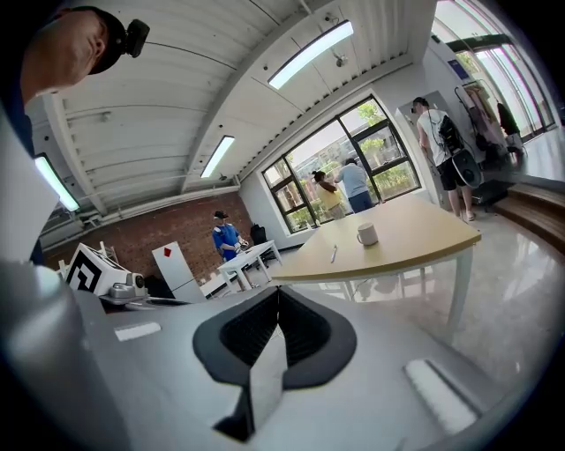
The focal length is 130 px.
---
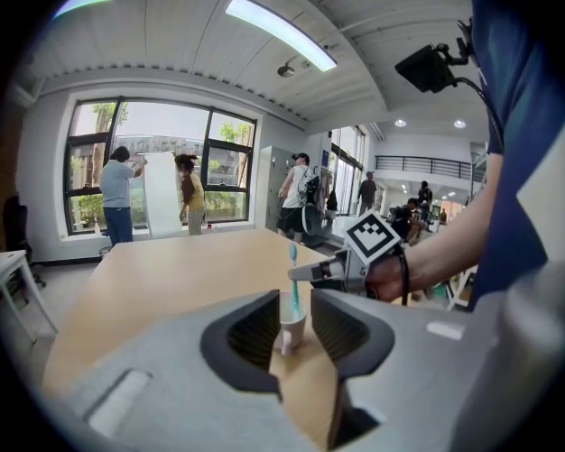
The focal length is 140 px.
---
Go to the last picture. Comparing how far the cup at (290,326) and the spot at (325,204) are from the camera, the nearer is the cup at (290,326).
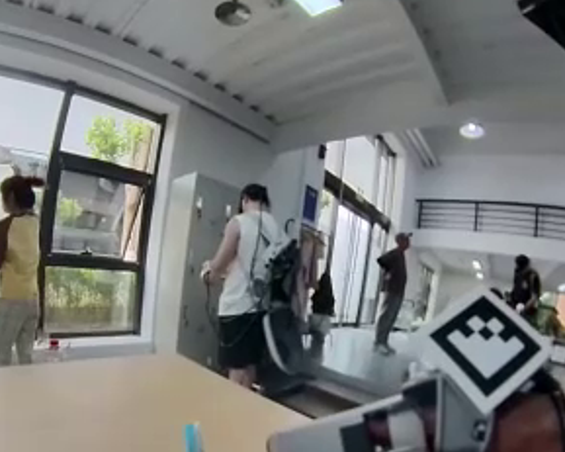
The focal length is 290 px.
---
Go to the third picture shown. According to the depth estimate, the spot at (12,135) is 5.8 ft from the camera.
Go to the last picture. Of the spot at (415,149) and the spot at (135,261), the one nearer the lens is the spot at (135,261).
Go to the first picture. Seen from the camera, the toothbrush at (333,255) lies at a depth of 2.2 ft.
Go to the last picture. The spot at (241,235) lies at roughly 5.6 ft from the camera.
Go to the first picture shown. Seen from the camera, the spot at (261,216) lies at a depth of 13.2 ft.
